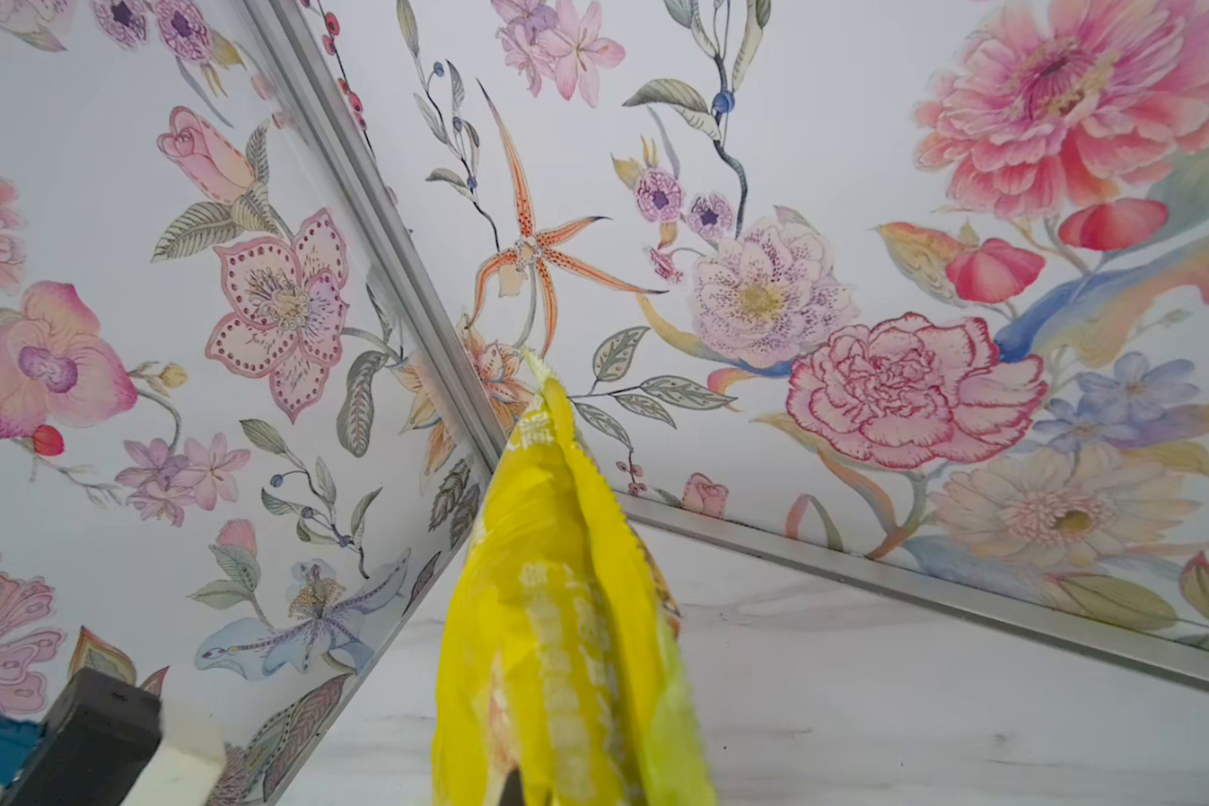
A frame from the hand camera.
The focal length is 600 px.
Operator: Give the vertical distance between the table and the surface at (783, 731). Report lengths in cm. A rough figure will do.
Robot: 0
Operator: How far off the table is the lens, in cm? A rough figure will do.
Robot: 49
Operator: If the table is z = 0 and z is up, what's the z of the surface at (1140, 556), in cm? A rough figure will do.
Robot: 5
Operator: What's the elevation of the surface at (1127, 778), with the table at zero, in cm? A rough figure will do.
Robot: 0
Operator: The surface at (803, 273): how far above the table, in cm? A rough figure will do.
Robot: 25
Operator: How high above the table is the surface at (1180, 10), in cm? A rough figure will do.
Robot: 36
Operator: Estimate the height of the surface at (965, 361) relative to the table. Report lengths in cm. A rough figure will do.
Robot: 19
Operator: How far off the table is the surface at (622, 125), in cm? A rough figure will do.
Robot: 35
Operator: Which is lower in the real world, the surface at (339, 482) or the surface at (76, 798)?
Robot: surface at (339, 482)
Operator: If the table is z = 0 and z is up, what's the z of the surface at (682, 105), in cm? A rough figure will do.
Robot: 36
